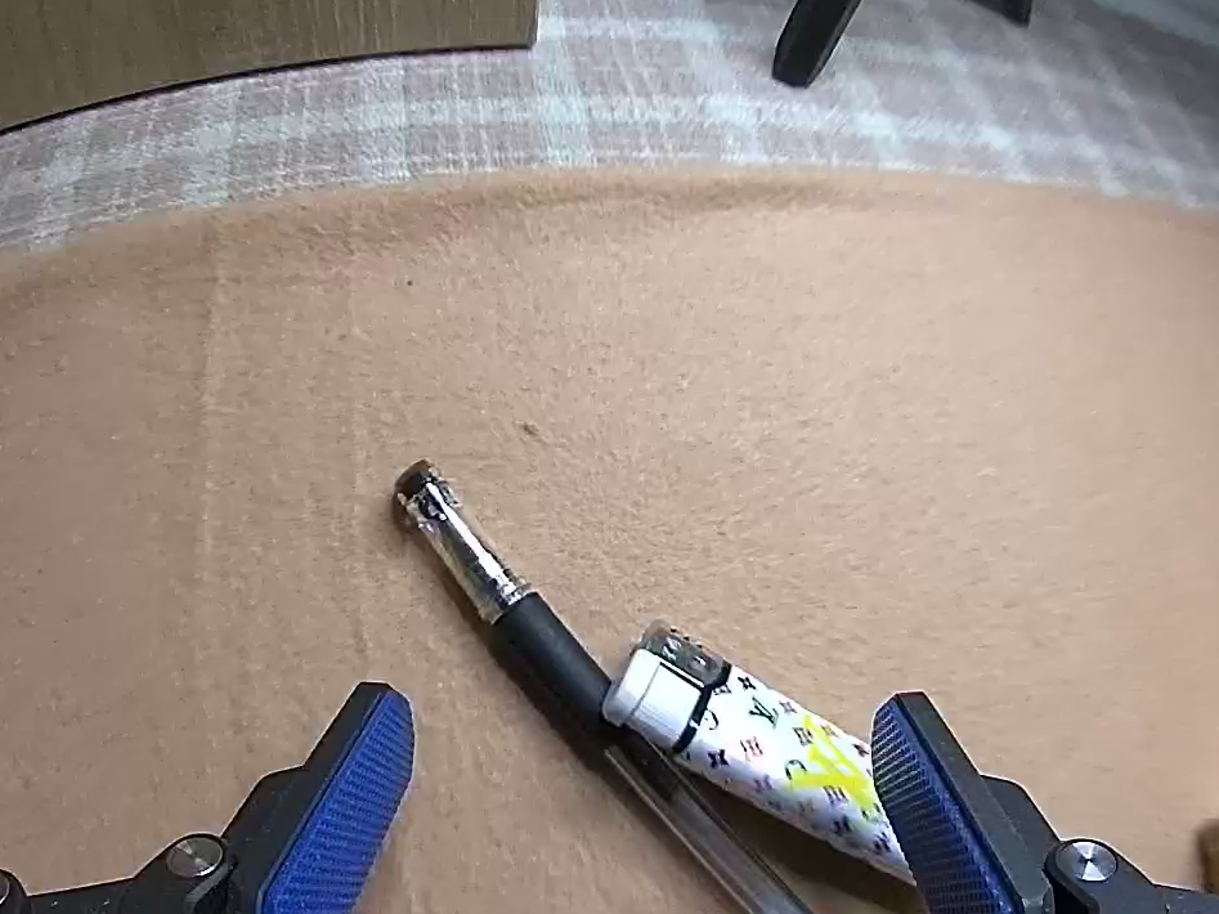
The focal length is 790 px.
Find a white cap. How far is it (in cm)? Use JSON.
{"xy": [650, 700], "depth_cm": 12.7}
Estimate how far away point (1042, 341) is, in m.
0.19
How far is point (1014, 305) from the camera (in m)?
0.20
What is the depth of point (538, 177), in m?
0.18
